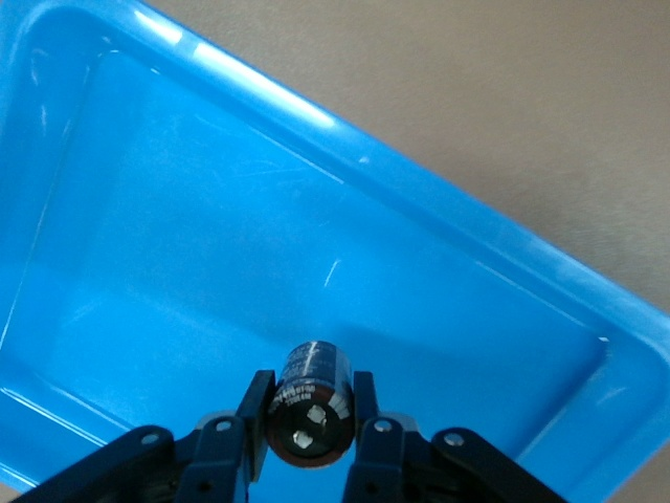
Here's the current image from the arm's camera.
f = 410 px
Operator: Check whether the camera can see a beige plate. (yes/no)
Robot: No.
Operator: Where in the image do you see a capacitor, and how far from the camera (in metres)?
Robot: (309, 402), 0.131 m
